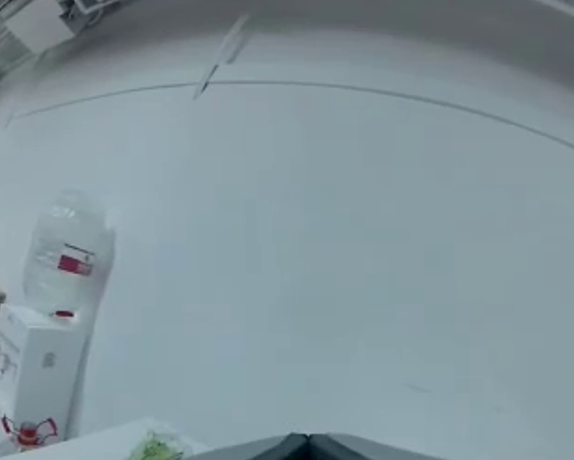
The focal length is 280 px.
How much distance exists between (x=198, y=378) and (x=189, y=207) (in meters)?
0.663

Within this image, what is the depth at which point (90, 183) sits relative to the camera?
4.554 feet

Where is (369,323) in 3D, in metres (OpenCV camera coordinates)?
(0.254, 0.279, 0.798)

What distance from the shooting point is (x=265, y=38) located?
1.534 meters

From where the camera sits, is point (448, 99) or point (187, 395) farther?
point (448, 99)

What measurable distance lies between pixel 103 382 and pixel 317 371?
0.877 meters

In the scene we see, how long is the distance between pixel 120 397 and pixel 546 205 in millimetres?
1775

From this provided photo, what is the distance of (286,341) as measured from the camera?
83.0 cm

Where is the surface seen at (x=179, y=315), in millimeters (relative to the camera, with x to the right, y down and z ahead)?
(-392, 297, 953)

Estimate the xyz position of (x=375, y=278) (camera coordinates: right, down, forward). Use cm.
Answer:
(28.0, 14.7, 85.2)

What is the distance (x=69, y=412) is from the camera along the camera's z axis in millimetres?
894

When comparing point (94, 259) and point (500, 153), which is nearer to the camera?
point (500, 153)

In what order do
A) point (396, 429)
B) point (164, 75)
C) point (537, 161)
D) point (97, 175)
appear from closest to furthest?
point (396, 429), point (537, 161), point (97, 175), point (164, 75)

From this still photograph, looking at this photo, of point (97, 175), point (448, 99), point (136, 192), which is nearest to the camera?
point (448, 99)

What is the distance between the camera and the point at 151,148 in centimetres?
135.0

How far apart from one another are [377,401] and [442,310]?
34.8 centimetres

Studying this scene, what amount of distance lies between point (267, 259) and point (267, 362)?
0.344 meters

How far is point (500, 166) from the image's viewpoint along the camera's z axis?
919mm

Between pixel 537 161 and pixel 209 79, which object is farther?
pixel 209 79

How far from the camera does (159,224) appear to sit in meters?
1.141

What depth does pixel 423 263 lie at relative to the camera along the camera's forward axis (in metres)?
0.836

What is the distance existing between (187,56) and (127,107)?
46.2cm

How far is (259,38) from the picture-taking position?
154.8cm
